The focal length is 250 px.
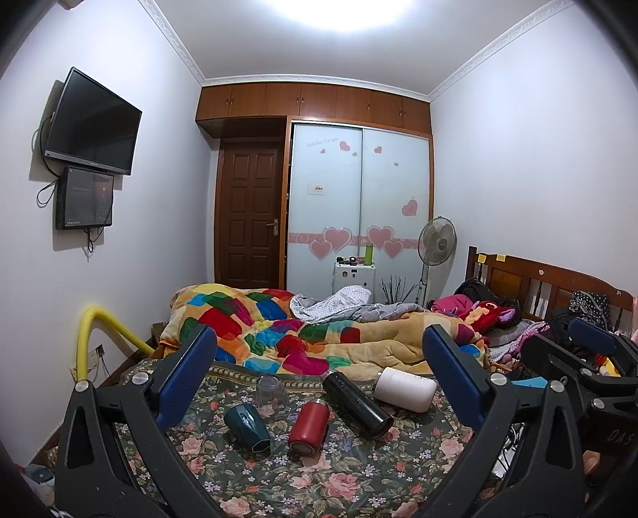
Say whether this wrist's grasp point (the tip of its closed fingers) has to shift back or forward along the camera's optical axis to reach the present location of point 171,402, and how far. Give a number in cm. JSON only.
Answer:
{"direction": "back", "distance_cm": 6.5}

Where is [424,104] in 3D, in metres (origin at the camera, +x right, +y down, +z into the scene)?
(1.191, -1.731, 2.212)

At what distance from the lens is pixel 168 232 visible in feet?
6.094

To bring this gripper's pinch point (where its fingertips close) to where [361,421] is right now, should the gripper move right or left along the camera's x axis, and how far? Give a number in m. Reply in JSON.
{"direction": "right", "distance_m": 0.081}

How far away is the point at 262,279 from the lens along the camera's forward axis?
2.964 meters

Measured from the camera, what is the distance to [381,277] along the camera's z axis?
7.943ft

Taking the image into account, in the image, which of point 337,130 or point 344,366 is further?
point 337,130

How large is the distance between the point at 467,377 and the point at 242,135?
10.398ft

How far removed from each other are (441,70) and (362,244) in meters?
1.952

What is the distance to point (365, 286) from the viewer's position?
82.27 inches

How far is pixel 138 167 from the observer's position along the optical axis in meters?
1.277

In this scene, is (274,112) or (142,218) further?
(274,112)

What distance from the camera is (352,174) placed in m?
2.298

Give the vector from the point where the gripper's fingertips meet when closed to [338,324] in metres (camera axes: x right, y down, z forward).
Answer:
(0.080, 0.256, 0.895)

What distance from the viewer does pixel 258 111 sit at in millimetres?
2098

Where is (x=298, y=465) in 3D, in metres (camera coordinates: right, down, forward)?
(-0.038, 0.371, 0.316)

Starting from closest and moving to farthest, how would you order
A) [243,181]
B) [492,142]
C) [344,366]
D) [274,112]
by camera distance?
[344,366], [492,142], [274,112], [243,181]

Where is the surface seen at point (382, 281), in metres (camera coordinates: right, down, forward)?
(0.632, 0.246, 2.424)

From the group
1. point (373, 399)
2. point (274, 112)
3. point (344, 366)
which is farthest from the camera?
point (274, 112)

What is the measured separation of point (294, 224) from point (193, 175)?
1.233m

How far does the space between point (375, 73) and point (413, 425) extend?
2677 millimetres

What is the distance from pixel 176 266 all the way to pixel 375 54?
8.741 ft

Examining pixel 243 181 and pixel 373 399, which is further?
pixel 243 181

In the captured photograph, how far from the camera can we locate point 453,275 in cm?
198.2

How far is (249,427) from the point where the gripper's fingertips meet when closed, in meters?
0.371

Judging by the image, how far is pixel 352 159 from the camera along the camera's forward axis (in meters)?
2.277

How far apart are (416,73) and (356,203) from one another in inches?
59.54
